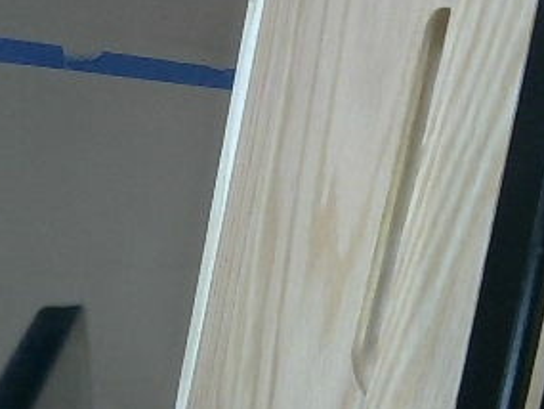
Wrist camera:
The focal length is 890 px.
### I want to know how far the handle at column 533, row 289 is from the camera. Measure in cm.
Estimated at 16.9 cm.

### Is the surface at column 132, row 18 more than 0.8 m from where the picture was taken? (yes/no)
no

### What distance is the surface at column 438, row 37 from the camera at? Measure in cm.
Looks like 26.3 cm.

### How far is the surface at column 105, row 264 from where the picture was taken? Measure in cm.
About 41.3 cm from the camera.

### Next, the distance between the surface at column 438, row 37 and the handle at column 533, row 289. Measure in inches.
Roughly 4.5 in in a straight line.

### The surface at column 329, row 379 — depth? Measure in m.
The camera is 0.310 m from the surface at column 329, row 379.

